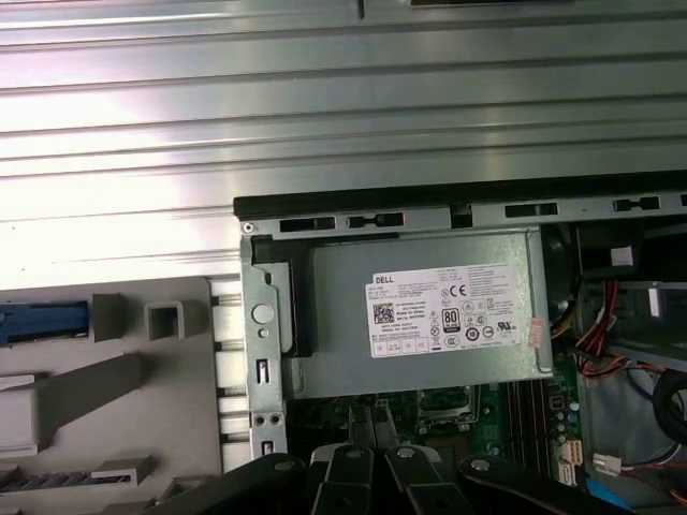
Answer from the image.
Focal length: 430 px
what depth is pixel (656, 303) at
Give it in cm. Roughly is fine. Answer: roughly 37 centimeters
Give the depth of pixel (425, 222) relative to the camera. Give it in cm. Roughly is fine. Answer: roughly 21 centimeters
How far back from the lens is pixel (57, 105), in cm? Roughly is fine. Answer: roughly 38 centimeters
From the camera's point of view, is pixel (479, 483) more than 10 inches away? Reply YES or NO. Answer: NO
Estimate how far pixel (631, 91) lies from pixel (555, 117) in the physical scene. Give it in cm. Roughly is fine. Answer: roughly 8 centimeters
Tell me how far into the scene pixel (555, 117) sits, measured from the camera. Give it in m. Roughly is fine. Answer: roughly 0.39 meters
